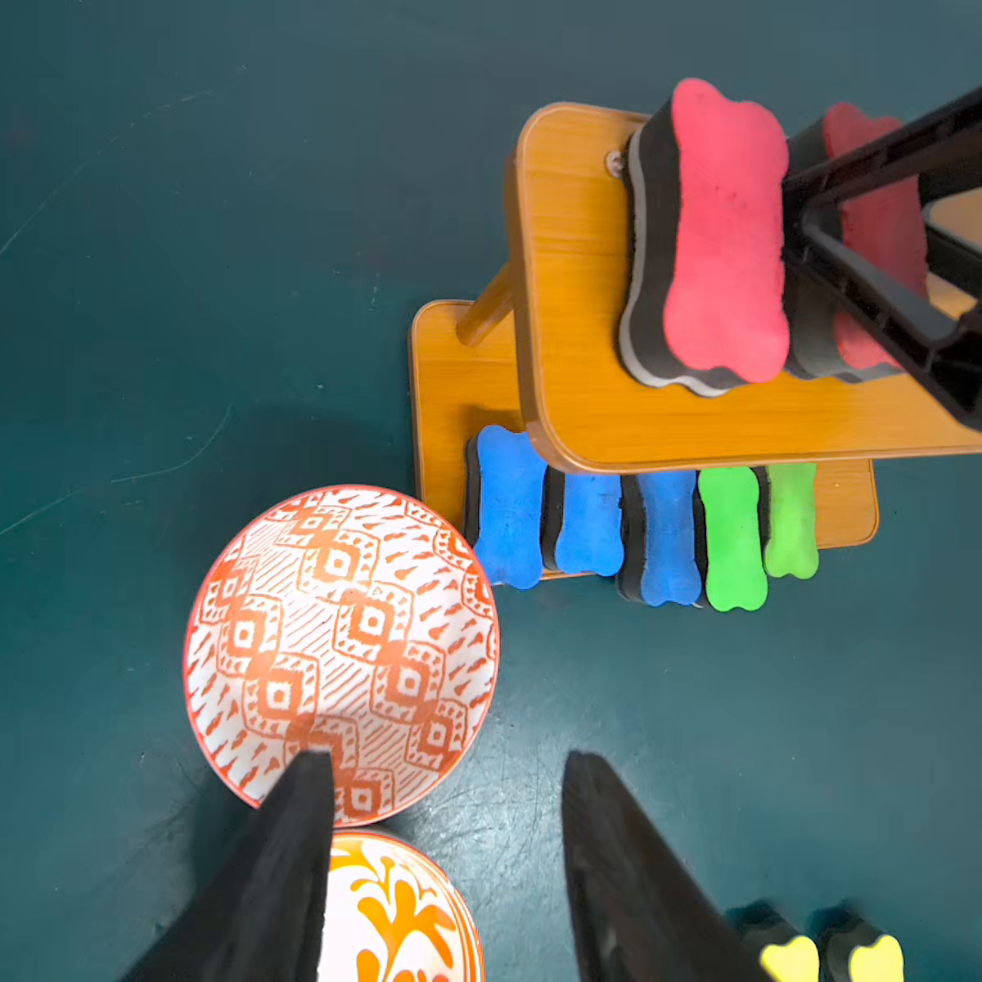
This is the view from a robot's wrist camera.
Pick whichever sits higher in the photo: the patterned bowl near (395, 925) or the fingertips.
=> the fingertips
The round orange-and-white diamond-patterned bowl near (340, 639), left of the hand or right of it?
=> left
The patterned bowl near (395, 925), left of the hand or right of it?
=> left
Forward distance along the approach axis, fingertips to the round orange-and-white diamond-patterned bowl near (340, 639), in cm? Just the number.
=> 12.8
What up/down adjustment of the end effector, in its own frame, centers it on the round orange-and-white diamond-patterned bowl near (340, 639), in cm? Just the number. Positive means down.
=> 8.5
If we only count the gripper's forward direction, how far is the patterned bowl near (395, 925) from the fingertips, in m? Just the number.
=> 0.051
